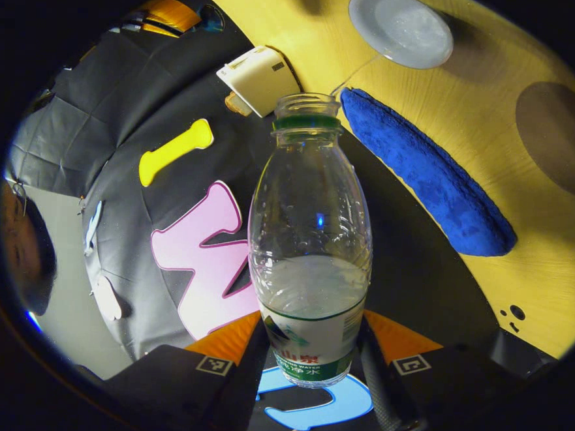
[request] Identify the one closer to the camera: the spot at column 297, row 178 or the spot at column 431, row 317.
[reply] spot at column 297, row 178
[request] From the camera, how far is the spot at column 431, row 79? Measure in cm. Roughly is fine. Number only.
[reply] 12
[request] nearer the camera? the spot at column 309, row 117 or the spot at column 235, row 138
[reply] spot at column 309, row 117
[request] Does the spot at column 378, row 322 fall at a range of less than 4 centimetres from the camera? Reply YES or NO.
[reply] NO
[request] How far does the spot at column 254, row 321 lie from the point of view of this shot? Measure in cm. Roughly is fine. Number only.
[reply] 12
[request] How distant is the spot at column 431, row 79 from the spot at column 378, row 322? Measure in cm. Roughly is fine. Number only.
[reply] 23
